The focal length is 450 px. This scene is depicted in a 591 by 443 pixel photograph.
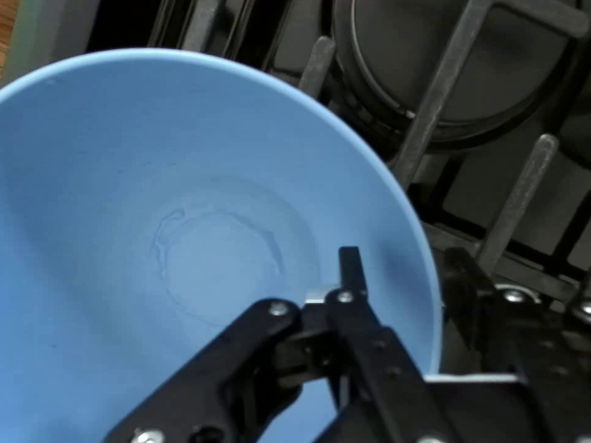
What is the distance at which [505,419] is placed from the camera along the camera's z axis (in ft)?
0.269

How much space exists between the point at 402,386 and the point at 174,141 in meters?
0.131

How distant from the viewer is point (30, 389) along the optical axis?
0.182 meters

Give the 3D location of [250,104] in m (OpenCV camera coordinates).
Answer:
(-0.014, -0.037, 0.143)

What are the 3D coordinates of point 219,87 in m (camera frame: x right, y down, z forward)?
(-0.023, -0.040, 0.137)

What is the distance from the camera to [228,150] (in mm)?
180

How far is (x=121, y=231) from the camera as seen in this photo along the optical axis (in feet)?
0.677

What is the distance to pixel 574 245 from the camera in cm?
23.0

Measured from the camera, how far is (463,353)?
0.234 m

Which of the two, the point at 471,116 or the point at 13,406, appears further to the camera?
the point at 471,116

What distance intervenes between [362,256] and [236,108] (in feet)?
0.244

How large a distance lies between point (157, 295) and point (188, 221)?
0.128 feet

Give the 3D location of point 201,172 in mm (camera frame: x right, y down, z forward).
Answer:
(-40, -21, 195)

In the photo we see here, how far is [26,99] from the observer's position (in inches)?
5.36

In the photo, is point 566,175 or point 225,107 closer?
point 225,107

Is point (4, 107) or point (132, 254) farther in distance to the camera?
point (132, 254)

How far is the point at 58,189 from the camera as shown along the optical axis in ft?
0.585

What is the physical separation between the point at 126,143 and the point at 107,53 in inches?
2.04

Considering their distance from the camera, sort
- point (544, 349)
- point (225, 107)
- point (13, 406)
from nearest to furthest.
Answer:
point (544, 349) → point (225, 107) → point (13, 406)

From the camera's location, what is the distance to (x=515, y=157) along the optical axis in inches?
9.04

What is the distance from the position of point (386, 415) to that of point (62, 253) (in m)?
0.167

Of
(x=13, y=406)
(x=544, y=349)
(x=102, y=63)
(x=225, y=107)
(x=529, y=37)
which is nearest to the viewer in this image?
(x=544, y=349)
